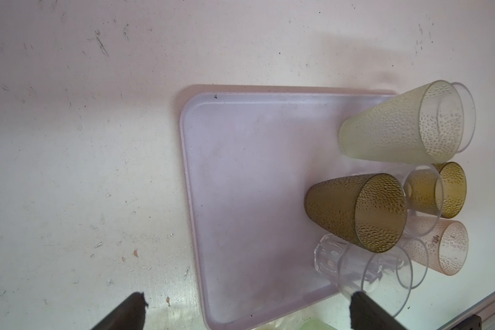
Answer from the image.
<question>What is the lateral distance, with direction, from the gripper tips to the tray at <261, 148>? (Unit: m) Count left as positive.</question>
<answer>-0.019</answer>
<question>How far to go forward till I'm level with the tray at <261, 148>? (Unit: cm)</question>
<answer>19.8</answer>
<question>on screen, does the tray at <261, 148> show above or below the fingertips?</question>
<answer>above</answer>
